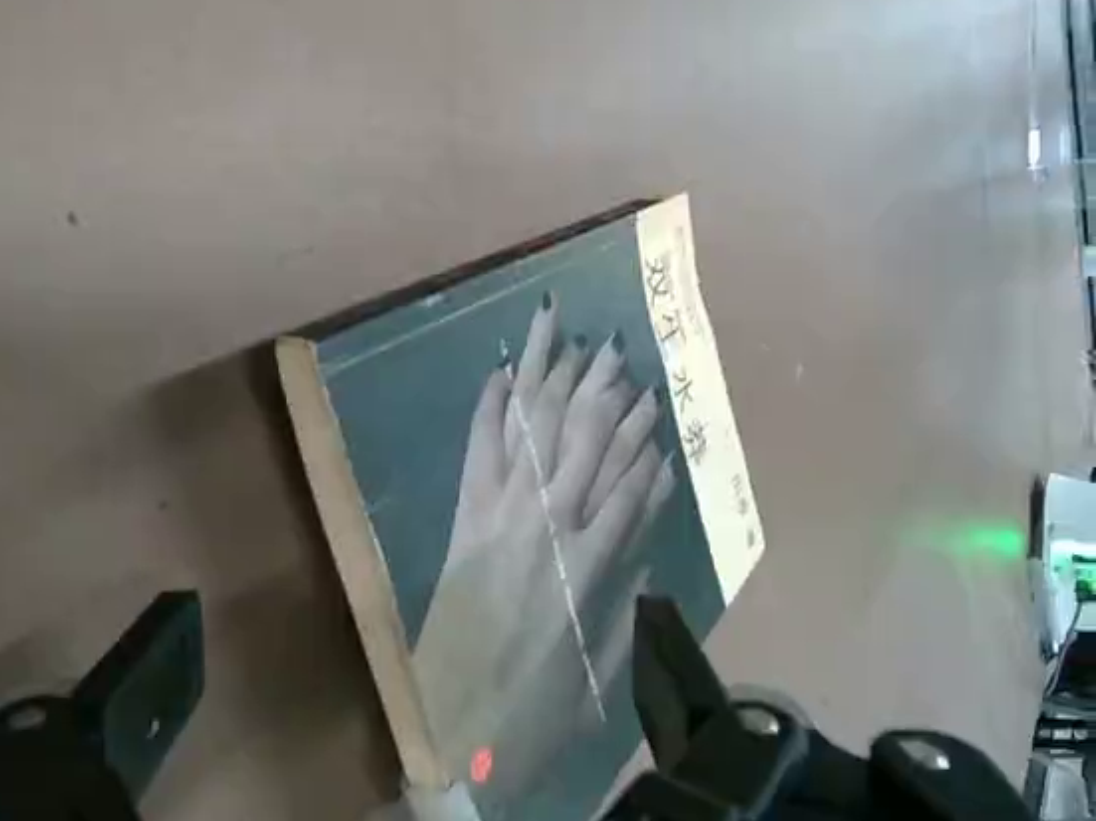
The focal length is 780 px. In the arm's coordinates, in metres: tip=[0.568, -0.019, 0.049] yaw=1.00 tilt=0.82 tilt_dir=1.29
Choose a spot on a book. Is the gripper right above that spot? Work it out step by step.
Book: pixel (514, 426)
Where the gripper would land: (351, 591)
Gap right in the picture ≈ 0.056 m
Gap up in the picture ≈ 0.037 m
Picture right, in the arm's axes = (cos(yaw), sin(yaw)) = (cos(1.00), sin(1.00)) = (0.540, 0.841)
Picture up, in the arm's axes = (-sin(yaw), cos(yaw)) = (-0.841, 0.540)
Move = gap right * picture right + gap up * picture up = 0.056 * (0.540, 0.841) + 0.037 * (-0.841, 0.540) = (-0.001, 0.067) m
Target = tip + move = (0.568, -0.019) + (-0.001, 0.067) = (0.567, 0.048) m
Distance to move = sqrt((-0.001)^2 + 0.067^2) = 0.067 m
Lined up (within 0.02 m)? 0.067 >= 0.02, so no
